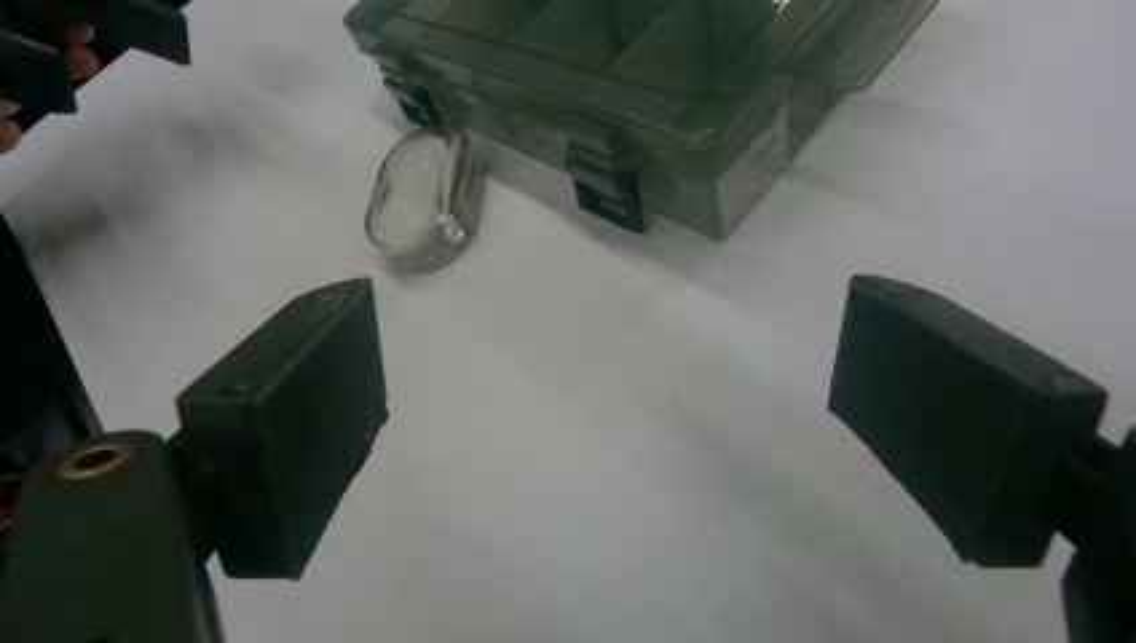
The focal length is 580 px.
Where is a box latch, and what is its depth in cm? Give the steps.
Location: (598, 162)
Edges: (582, 117), (621, 225)
Size in pixels = √((621 − 582)² + (225 − 117)²) = 115 px
Actual size ≈ 3.9 cm
Depth = focal length × actual size ÷ size in pixels = 580 × 3.9 ÷ 115 = 19.7 cm
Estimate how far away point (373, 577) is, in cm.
16.9
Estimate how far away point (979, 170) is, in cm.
17.1
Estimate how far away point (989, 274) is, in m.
0.154
